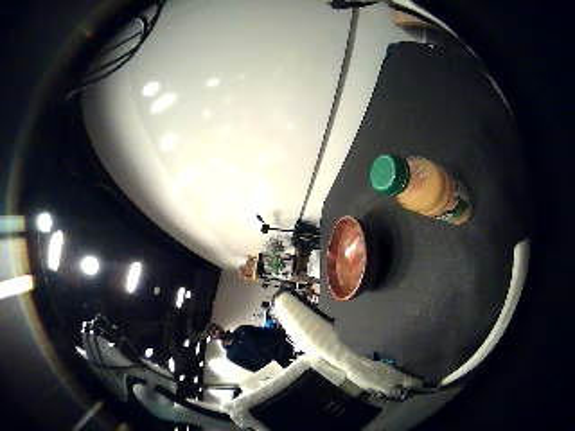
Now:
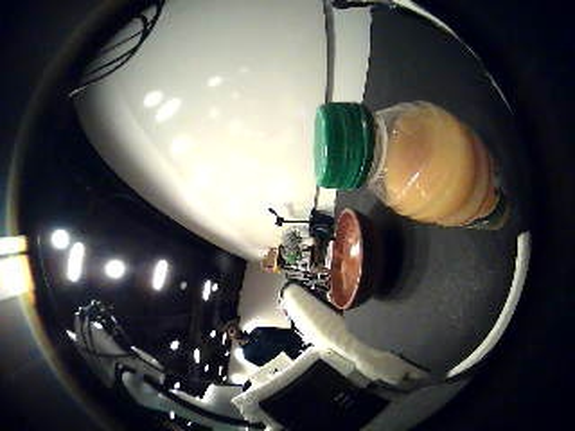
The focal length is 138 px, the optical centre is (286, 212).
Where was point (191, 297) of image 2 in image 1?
[163, 303]
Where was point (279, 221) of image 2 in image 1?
[265, 228]
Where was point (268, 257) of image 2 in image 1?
[246, 266]
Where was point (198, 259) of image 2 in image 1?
[172, 264]
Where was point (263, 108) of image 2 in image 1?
[269, 119]
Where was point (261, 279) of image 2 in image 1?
[236, 288]
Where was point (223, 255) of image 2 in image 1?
[197, 262]
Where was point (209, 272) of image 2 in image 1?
[182, 278]
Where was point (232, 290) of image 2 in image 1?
[205, 299]
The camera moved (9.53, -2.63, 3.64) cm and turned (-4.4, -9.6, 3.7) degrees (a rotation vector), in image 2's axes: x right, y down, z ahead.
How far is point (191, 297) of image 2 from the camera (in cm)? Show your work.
Match in image 1: (163, 303)
Lens distortion: too large to triangulate
Estimated depth ≈ 360.3 cm
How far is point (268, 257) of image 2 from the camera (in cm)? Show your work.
Match in image 1: (246, 266)
Lens distortion: small
Corrected for the turn = (246, 266) rotated by (4.4, 9.6, -3.7) degrees = (274, 254)
Disparity in x = 274 - 268 = 6 px, too small to triangulate
Estimated depth ≈ 280.3 cm
